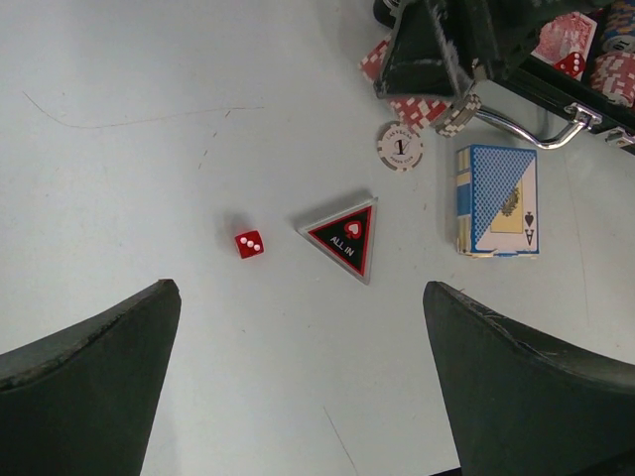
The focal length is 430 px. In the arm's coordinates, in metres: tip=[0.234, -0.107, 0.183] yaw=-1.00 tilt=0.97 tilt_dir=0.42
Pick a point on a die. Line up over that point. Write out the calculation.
Die: at (250, 243)
Spot straight below the gripper: (249, 279)
Error right in the picture ≈ -0.001 m
Error up in the picture ≈ 0.027 m
Picture right, in the arm's axes = (cos(yaw), sin(yaw)) = (cos(-1.00), sin(-1.00)) = (0.540, -0.841)
Picture up, in the arm's axes = (-sin(yaw), cos(yaw)) = (0.841, 0.540)
Move = error right * picture right + error up * picture up = -0.001 * (0.540, -0.841) + 0.027 * (0.841, 0.540) = (0.022, 0.015) m
Target = tip + move = (0.234, -0.107) + (0.022, 0.015) = (0.256, -0.092) m
Length of the move = sqrt(0.022^2 + 0.015^2) = 0.027 m
Lined up to begin with (within 0.02 m)? 0.027 >= 0.02, so no
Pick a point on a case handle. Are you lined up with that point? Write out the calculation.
Case handle: at (586, 119)
Spot straight below the gripper: (249, 279)
Error right in the picture ≈ 0.283 m
Error up in the picture ≈ 0.135 m
Picture right, in the arm's axes = (cos(yaw), sin(yaw)) = (cos(-1.00), sin(-1.00)) = (0.540, -0.841)
Picture up, in the arm's axes = (-sin(yaw), cos(yaw)) = (0.841, 0.540)
Move = error right * picture right + error up * picture up = 0.283 * (0.540, -0.841) + 0.135 * (0.841, 0.540) = (0.266, -0.165) m
Target = tip + move = (0.234, -0.107) + (0.266, -0.165) = (0.500, -0.272) m
Length of the move = sqrt(0.266^2 + (-0.165)^2) = 0.313 m
Lined up (within 0.02 m)? 0.313 >= 0.02, so no
